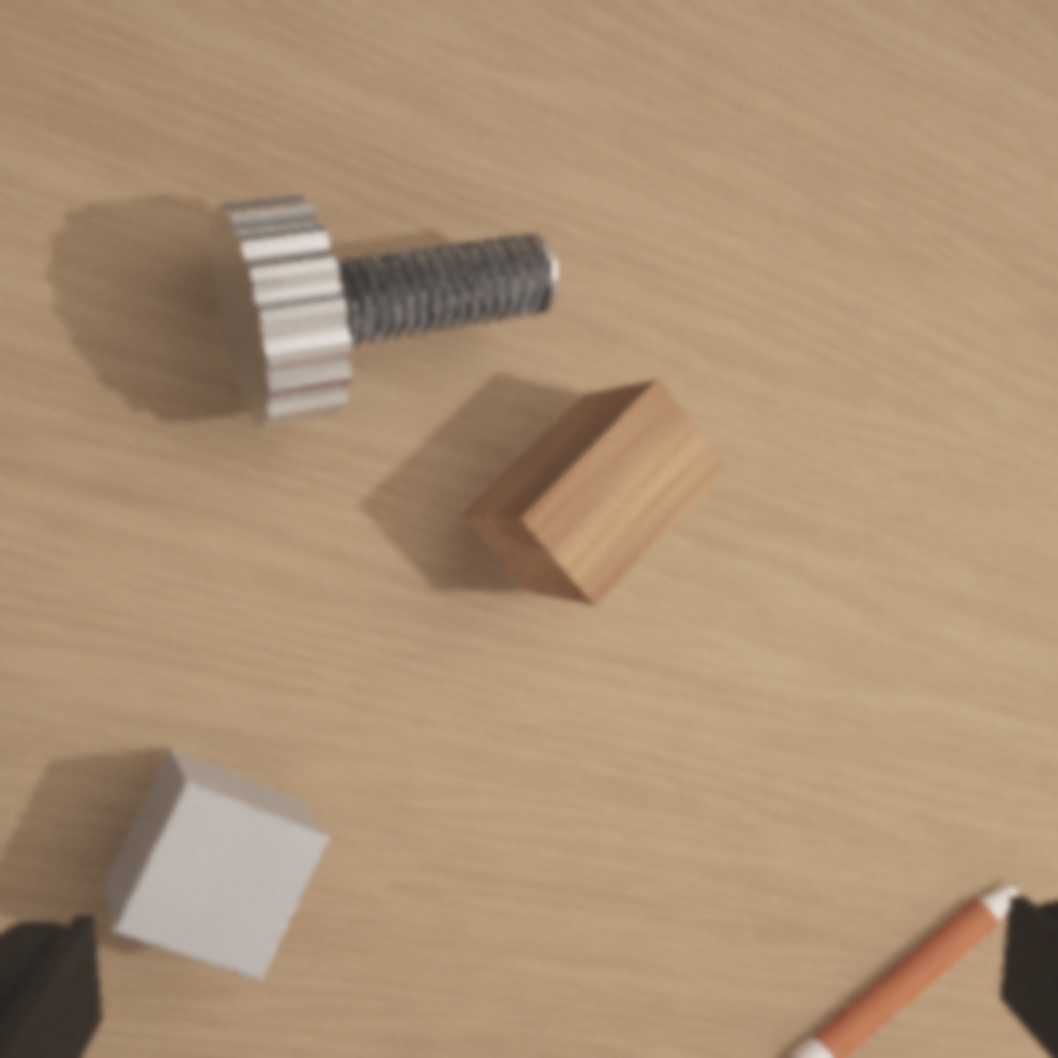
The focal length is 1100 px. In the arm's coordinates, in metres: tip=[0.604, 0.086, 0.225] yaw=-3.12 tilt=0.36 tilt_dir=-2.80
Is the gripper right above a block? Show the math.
Block: at (213, 867)
Spot straight below the gripper: (278, 701)
Gap right in the picture ≈ -0.022 m
Gap up in the picture ≈ -0.029 m
Picture right, in the arm's axes = (cos(yaw), sin(yaw)) = (cos(-3.12), sin(-3.12)) = (-1.000, -0.022)
Picture up, in the arm's axes = (-sin(yaw), cos(yaw)) = (0.022, -1.000)
Move = gap right × picture right + gap up × picture up = -0.022 × (-1.000, -0.022) + (-0.029) × (0.022, -1.000) = (0.021, 0.029) m
Goal = tip + move = (0.604, 0.086) + (0.021, 0.029) = (0.625, 0.115) m
Distance to move = √(0.021² + 0.029²) = 0.036 m
Lined up (within 0.02 m)? 0.036 ≥ 0.02, so no
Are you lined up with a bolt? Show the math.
Bolt: at (385, 294)
Spot straight below the gripper: (278, 701)
Gap right in the picture ≈ 0.020 m
Gap up in the picture ≈ 0.094 m
Picture right, in the arm's axes = (cos(yaw), sin(yaw)) = (cos(-3.12), sin(-3.12)) = (-1.000, -0.022)
Picture up, in the arm's axes = (-sin(yaw), cos(yaw)) = (0.022, -1.000)
Move = gap right × picture right + gap up × picture up = 0.020 × (-1.000, -0.022) + 0.094 × (0.022, -1.000) = (-0.018, -0.094) m
Goal = tip + move = (0.604, 0.086) + (-0.018, -0.094) = (0.586, -0.008) m
Distance to move = √((-0.018)² + (-0.094)²) = 0.096 m
Lined up (within 0.02 m)? 0.096 ≥ 0.02, so no
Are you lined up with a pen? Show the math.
Pen: at (900, 984)
Spot straight below the gripper: (278, 701)
Gap right in the picture ≈ 0.187 m
Gap up in the picture ≈ -0.102 m
Picture right, in the arm's axes = (cos(yaw), sin(yaw)) = (cos(-3.12), sin(-3.12)) = (-1.000, -0.022)
Picture up, in the arm's axes = (-sin(yaw), cos(yaw)) = (0.022, -1.000)
Move = gap right × picture right + gap up × picture up = 0.187 × (-1.000, -0.022) + (-0.102) × (0.022, -1.000) = (-0.189, 0.098) m
Goal = tip + move = (0.604, 0.086) + (-0.189, 0.098) = (0.415, 0.184) m
Distance to move = √((-0.189)² + 0.098²) = 0.213 m
Lined up (within 0.02 m)? 0.213 ≥ 0.02, so no
